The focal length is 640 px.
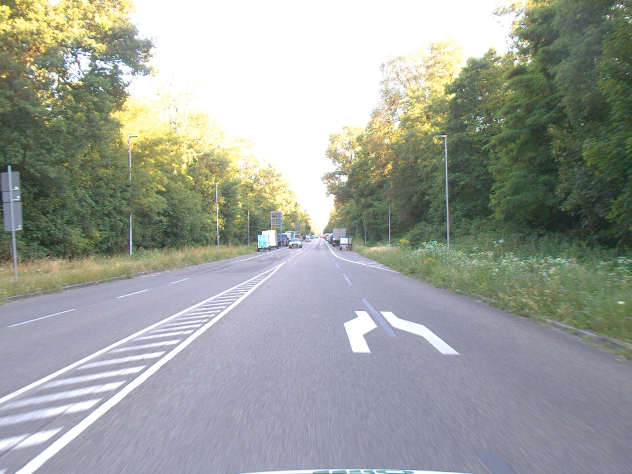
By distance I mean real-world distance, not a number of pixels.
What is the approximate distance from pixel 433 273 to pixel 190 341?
1682 cm

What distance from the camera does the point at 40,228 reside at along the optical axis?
108 feet

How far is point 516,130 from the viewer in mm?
29210

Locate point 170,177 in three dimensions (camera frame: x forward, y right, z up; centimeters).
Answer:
(5723, -1301, 502)

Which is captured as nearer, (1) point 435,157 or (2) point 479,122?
(2) point 479,122

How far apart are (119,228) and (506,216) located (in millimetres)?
25348

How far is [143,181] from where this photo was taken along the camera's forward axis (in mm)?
50679

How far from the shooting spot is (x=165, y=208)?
50.9 meters

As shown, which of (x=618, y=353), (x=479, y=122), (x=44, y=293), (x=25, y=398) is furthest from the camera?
(x=479, y=122)

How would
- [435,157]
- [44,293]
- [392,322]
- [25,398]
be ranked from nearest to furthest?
[25,398] → [392,322] → [44,293] → [435,157]

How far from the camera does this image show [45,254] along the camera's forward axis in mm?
35181

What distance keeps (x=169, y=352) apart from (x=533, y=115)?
927 inches

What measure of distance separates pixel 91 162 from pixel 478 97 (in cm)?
3394

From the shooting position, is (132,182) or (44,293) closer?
(44,293)

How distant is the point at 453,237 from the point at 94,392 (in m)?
46.9

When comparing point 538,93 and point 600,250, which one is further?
point 538,93

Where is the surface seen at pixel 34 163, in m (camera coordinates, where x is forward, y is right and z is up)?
(28.48, -12.45, 3.12)

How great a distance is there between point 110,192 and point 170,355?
120 ft

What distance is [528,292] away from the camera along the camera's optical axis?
14206 millimetres

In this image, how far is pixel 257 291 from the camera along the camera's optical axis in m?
19.2

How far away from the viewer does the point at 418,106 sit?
6888 centimetres

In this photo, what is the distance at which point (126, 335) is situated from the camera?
10823 millimetres

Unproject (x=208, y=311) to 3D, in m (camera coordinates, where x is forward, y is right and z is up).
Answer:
(13.98, -2.34, -1.56)
